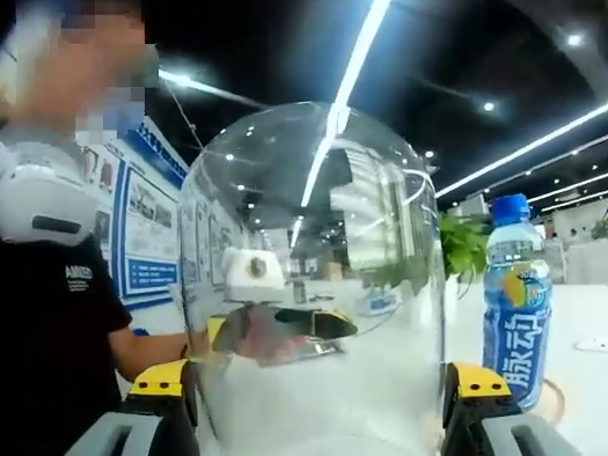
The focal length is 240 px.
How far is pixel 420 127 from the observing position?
9.583 ft

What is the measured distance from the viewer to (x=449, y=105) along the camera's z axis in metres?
2.393

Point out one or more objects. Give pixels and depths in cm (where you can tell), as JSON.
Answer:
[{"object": "Mizone bottle", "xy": [515, 301], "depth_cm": 13.3}, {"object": "clear glass dome cover", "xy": [316, 299]}]

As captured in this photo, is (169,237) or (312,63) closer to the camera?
(312,63)

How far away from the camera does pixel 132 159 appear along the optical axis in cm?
176.0

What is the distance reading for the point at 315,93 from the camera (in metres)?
2.466

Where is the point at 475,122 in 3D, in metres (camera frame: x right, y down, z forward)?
(2.285, -1.518, 2.537)

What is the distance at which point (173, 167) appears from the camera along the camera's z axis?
2728 millimetres

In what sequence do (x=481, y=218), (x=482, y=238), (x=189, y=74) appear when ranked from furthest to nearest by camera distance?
(x=481, y=218), (x=189, y=74), (x=482, y=238)

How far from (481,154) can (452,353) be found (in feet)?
13.541

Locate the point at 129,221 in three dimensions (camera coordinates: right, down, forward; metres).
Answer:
(-1.488, -0.087, 1.709)

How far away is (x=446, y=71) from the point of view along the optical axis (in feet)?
6.260

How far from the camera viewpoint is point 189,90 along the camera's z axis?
88.84 inches

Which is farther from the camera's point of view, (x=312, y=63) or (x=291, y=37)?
(x=312, y=63)

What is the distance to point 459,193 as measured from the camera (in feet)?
14.514

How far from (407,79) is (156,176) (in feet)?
9.427

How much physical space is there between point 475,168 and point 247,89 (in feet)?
12.698

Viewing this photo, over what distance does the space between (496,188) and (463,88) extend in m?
2.961
